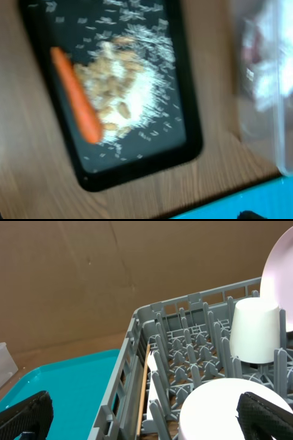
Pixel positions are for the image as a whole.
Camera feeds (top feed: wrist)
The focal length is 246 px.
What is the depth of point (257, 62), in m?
0.33
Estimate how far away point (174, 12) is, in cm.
31.9
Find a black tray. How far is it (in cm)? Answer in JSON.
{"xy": [187, 111], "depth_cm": 36.8}
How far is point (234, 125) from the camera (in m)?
0.40
